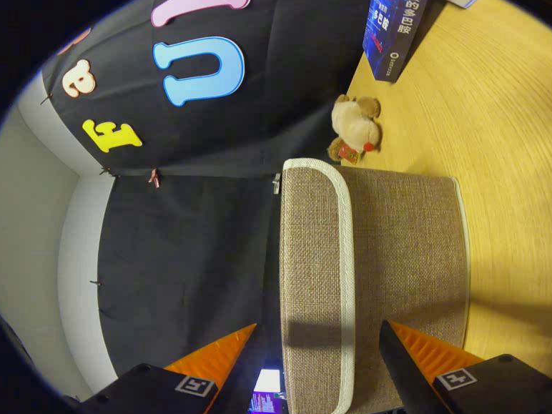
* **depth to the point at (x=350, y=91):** 63.5cm
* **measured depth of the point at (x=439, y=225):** 18.0cm
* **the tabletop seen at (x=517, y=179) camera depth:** 10.9cm
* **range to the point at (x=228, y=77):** 68.6cm
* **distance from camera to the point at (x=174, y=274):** 105.1cm
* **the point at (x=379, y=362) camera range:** 14.3cm
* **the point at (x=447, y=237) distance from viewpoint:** 17.5cm
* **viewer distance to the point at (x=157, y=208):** 120.8cm
